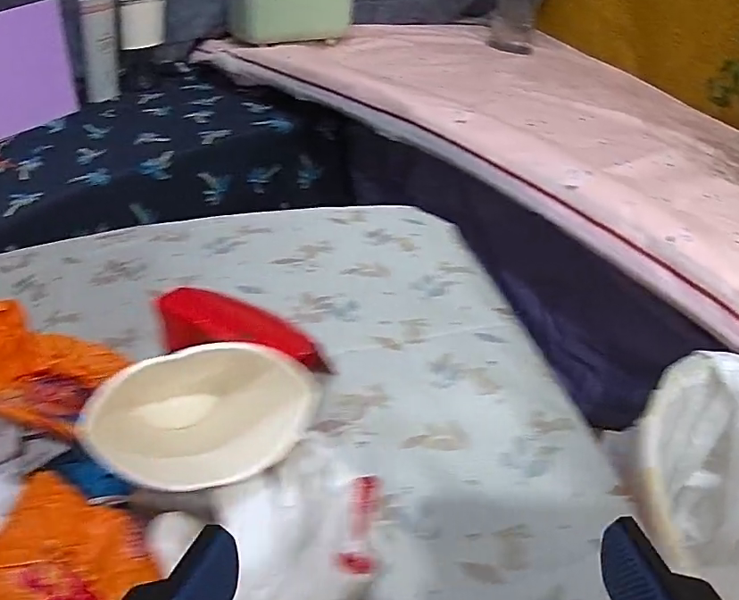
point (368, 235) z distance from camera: 43.8 centimetres
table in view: Yes
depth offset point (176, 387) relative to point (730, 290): -17.9 centimetres
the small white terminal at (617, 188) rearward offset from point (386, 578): Not in frame
